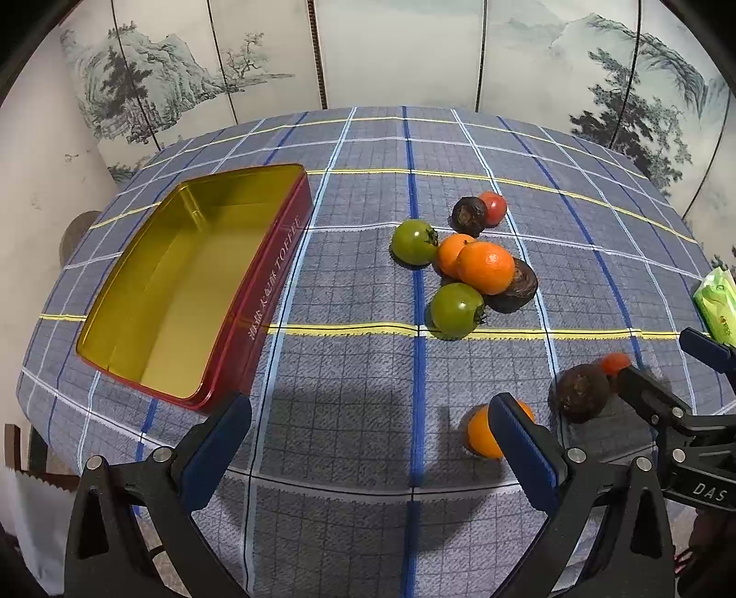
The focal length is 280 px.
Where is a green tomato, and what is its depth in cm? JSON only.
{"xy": [415, 241], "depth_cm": 20.6}
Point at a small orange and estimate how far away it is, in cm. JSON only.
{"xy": [448, 250], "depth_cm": 20.5}
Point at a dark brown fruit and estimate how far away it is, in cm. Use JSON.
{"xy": [468, 212], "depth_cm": 23.0}
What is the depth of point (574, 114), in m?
0.549
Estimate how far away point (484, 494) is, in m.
0.132
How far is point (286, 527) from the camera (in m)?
0.127
